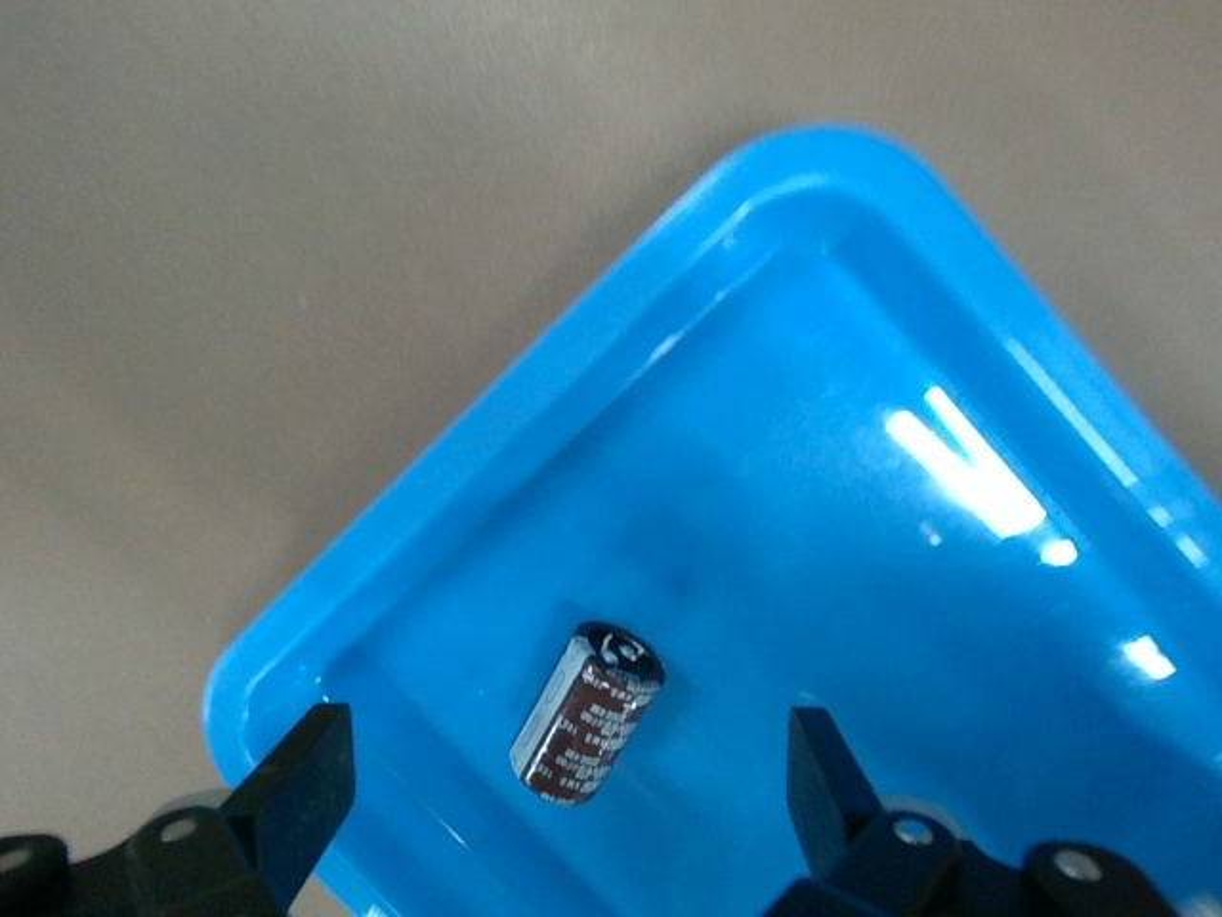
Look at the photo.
How wide should I open the fingers to get around the dark brown cylindrical capacitor located at (608,677)? Reply in plain English. Answer: Just about 27 millimeters.
